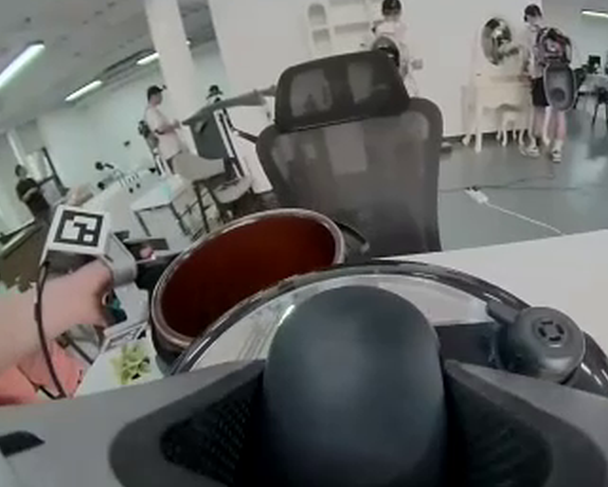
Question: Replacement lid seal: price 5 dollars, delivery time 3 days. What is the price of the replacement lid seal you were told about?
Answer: 5 dollars

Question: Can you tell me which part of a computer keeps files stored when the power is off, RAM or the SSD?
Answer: The SSD

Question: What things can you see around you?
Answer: I can see a pot, a glass lid, a mesh chair, a white table, a vanity with a mirror, and some people.

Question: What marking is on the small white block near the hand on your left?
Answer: A black-and-white square marker pattern

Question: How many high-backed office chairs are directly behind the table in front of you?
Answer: There is one high-backed office chair behind the table.

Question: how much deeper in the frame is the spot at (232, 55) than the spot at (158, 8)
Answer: Around 0.95 meters

